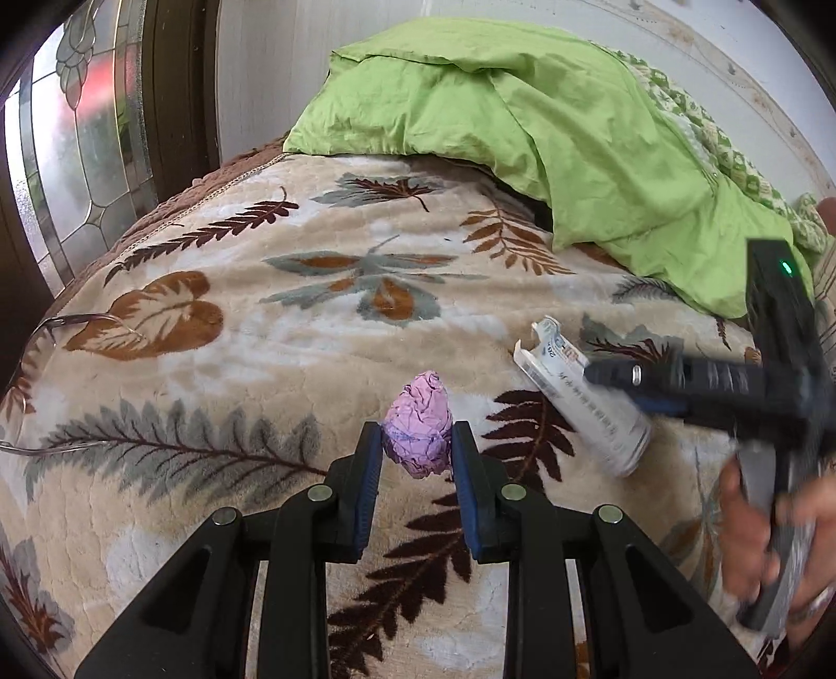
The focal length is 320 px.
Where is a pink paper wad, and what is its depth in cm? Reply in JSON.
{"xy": [418, 426], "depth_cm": 11.1}
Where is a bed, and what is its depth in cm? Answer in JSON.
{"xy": [252, 324], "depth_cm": 20.5}
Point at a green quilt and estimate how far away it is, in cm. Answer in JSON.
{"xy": [522, 120], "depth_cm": 29.0}
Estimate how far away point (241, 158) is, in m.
0.437
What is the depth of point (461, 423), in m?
0.118
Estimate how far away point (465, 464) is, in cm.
9.3
